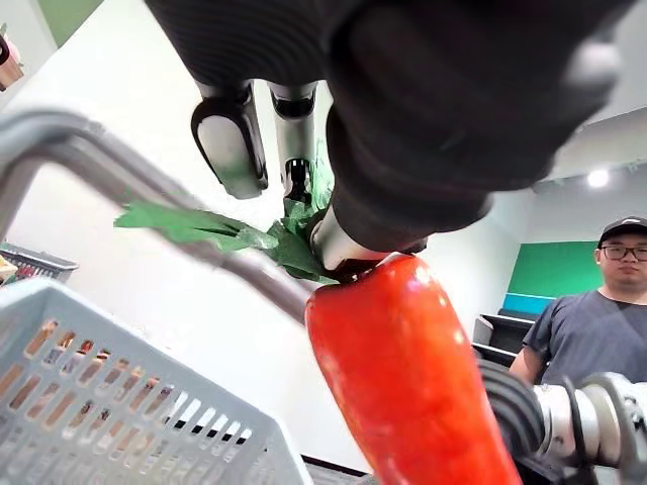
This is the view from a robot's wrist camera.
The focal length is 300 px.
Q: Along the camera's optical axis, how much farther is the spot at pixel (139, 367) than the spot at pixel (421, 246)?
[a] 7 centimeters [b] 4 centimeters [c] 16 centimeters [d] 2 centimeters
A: c
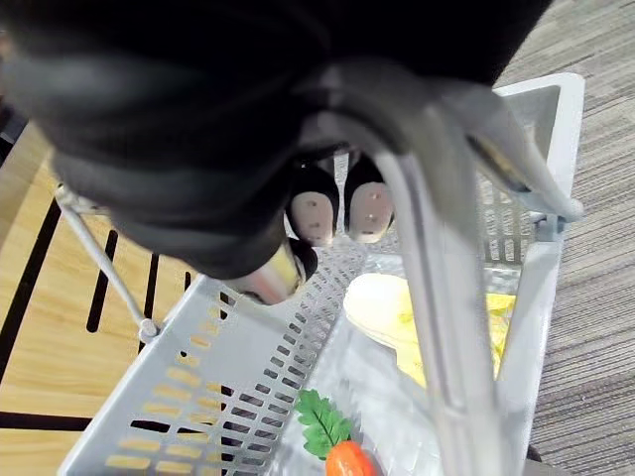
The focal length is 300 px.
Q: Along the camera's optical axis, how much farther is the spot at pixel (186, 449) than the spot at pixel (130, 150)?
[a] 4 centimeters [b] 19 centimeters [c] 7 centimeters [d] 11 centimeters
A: b
